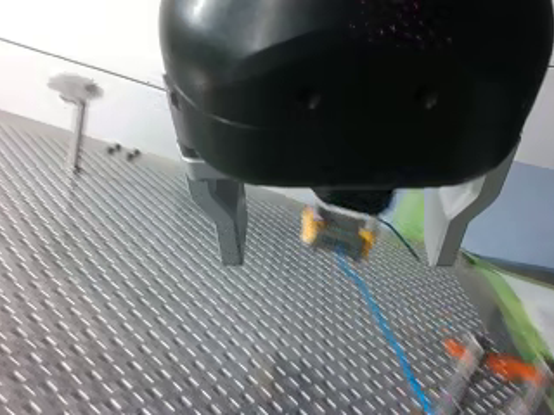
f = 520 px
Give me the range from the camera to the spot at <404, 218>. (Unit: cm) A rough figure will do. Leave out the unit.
87
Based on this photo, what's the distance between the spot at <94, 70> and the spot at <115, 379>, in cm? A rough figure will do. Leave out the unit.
95
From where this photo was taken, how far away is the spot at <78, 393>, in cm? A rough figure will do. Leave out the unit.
33
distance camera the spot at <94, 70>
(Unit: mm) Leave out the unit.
1156
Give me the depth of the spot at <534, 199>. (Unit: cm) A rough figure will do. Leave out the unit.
106
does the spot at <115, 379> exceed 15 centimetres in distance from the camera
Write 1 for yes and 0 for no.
1
